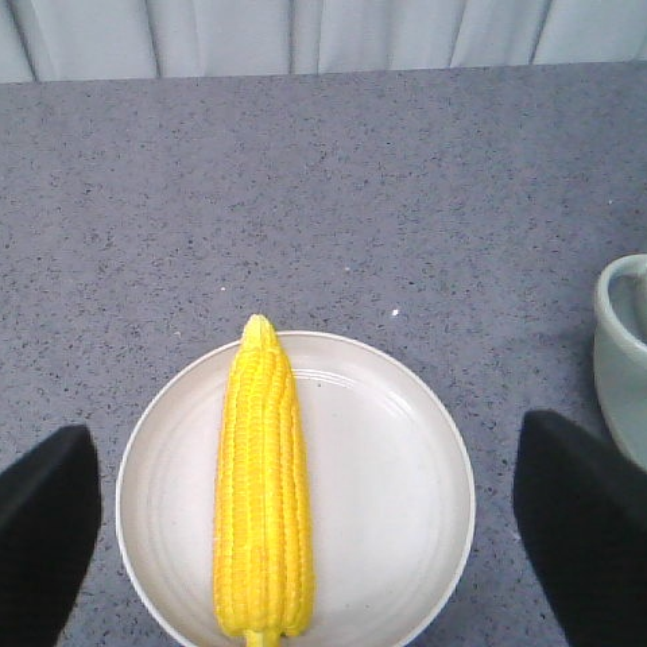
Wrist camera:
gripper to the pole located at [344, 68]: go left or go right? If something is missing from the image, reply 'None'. None
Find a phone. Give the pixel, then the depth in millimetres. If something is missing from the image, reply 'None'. None
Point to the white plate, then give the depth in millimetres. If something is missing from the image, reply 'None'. [388, 457], 399 millimeters
